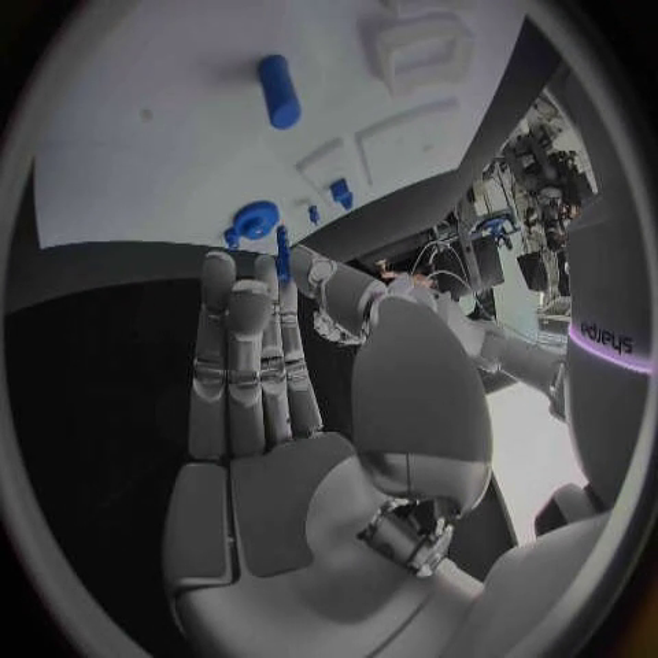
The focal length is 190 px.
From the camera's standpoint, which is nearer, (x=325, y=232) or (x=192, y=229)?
(x=192, y=229)

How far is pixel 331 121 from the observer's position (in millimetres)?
119

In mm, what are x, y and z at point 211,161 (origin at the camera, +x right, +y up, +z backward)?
(-94, 110, -110)

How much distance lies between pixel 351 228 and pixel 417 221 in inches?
9.82

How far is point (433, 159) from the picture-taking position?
19.6cm

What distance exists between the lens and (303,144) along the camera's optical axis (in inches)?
5.35

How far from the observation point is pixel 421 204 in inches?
14.57

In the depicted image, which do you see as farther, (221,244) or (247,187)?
(221,244)

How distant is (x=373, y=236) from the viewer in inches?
20.61

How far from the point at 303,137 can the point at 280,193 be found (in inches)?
3.02

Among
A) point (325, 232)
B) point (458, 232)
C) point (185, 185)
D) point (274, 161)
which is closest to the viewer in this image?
point (185, 185)

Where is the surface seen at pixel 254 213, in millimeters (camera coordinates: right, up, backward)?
(-85, 110, -193)

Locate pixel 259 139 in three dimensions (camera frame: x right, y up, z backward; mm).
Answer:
(-53, 122, -113)

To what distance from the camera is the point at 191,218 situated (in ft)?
0.516

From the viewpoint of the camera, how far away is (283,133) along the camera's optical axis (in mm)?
116

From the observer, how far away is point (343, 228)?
0.390m

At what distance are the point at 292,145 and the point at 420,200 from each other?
0.335 metres

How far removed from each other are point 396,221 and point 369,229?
8.1 cm

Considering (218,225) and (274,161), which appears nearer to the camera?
(274,161)

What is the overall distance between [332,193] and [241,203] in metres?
0.109

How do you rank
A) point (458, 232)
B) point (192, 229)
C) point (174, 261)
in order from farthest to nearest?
point (458, 232)
point (174, 261)
point (192, 229)

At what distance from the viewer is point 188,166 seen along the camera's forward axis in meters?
0.100

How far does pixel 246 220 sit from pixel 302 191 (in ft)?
0.248
